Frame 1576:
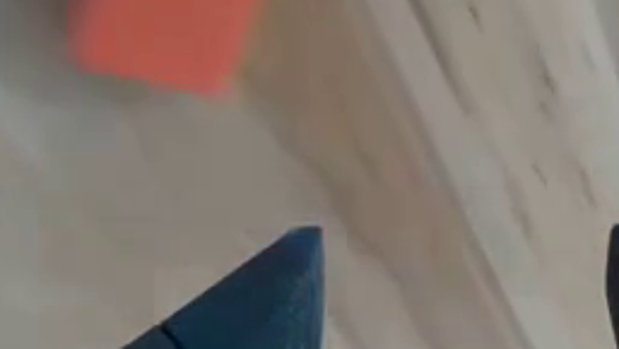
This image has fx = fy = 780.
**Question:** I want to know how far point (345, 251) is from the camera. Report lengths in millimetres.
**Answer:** 213

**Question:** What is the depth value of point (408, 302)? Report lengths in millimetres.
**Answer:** 229

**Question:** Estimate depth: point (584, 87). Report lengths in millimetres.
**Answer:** 219

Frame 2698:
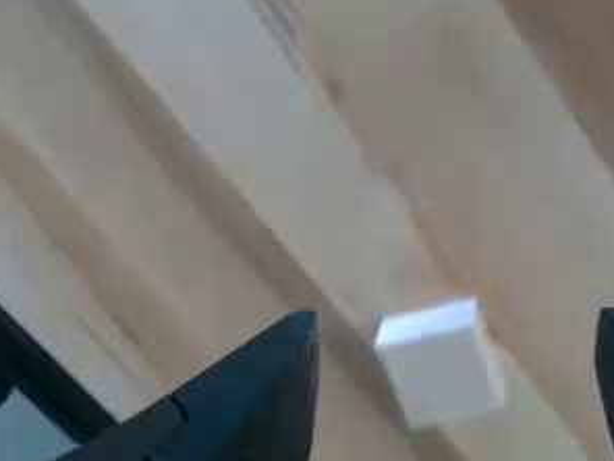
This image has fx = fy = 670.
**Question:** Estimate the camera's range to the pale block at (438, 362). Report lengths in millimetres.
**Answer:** 206

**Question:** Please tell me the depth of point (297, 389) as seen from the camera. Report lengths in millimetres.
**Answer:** 90

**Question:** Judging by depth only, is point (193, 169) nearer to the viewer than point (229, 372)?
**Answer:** No

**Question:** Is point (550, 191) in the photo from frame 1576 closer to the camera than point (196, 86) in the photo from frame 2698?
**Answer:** No

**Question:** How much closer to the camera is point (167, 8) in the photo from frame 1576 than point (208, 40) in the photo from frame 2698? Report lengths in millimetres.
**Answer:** 31

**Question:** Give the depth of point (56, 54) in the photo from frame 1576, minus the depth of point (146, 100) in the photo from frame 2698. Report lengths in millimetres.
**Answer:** -27

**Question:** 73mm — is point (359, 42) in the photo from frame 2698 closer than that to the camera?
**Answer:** No

